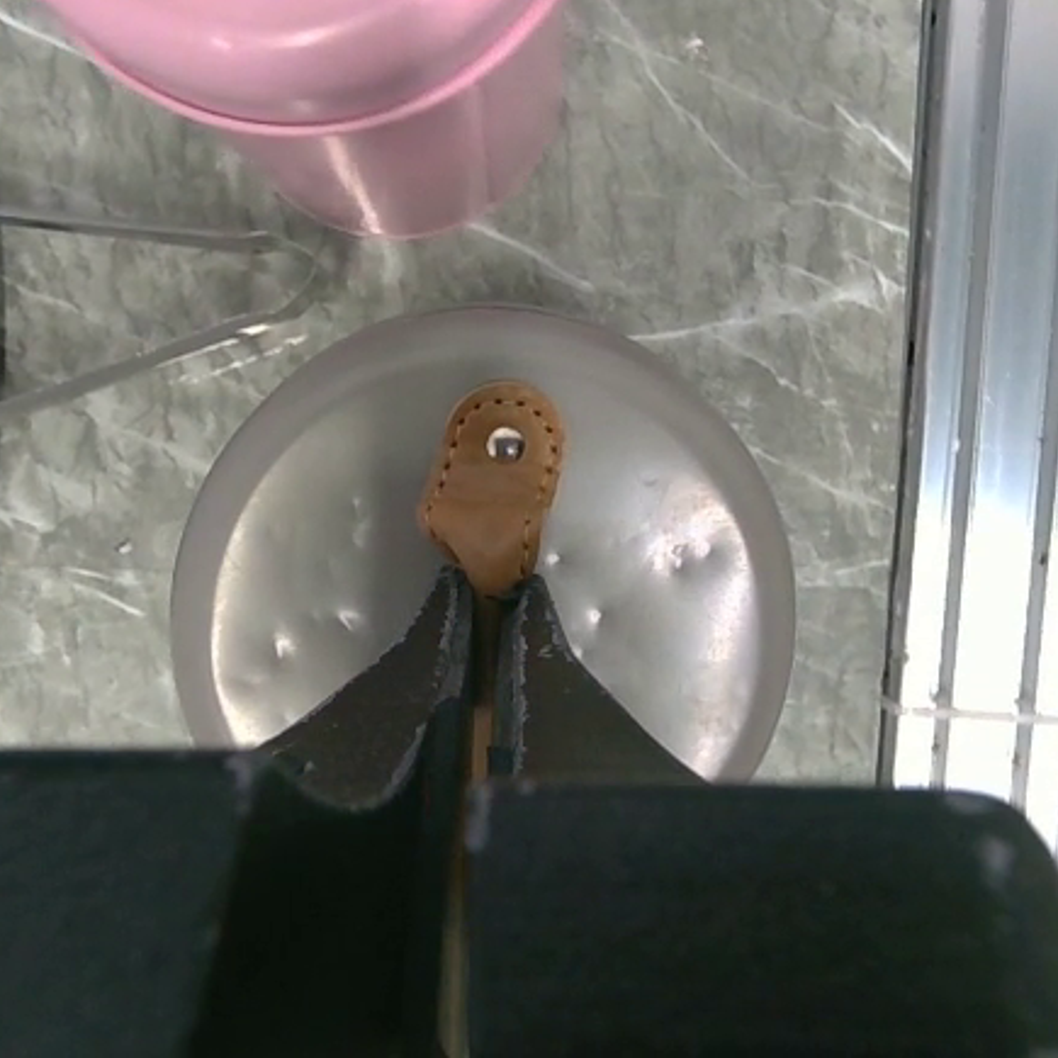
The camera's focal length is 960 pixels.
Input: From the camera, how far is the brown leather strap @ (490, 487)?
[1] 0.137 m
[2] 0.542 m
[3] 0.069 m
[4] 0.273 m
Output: [1]
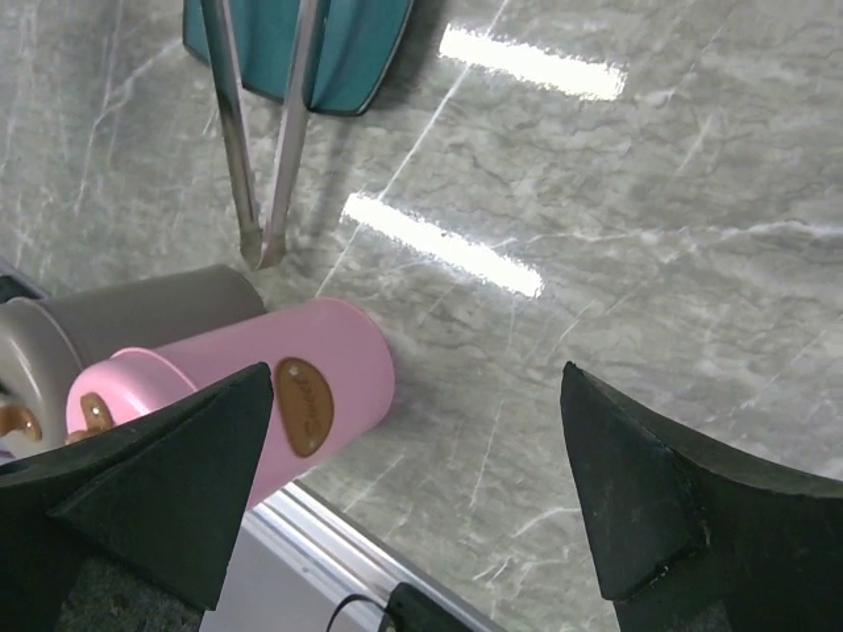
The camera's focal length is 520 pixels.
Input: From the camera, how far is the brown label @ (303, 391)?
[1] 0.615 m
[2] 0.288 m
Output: [2]
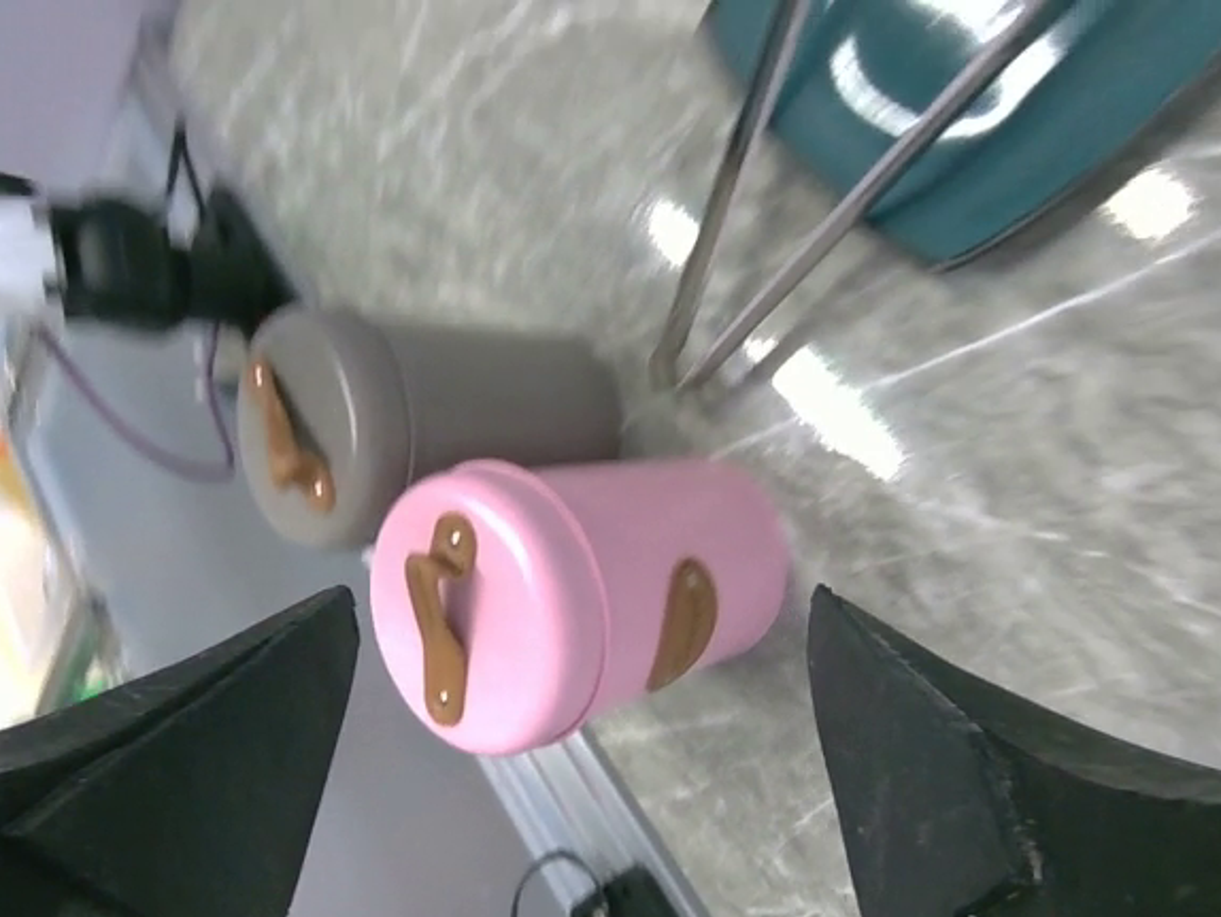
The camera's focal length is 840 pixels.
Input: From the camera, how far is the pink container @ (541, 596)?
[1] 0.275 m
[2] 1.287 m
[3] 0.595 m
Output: [1]
